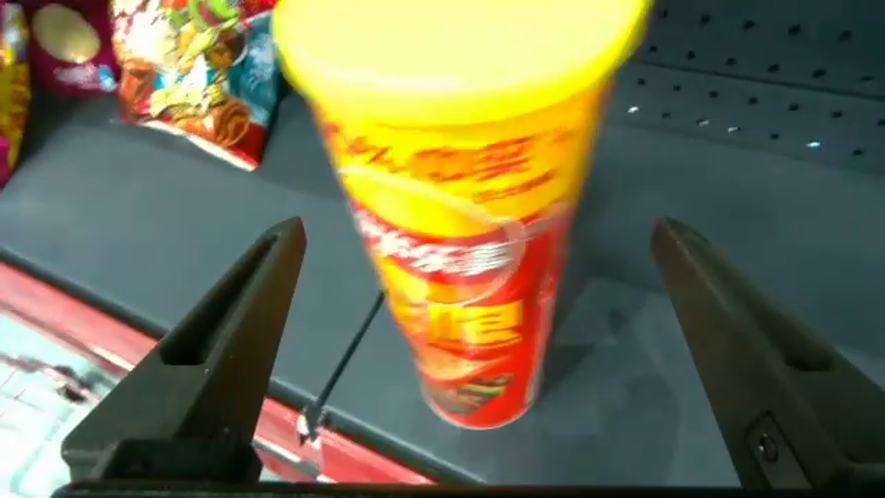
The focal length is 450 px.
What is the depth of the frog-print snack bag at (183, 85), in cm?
36.4
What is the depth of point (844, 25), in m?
0.260
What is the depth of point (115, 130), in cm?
42.3
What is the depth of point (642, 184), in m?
0.318
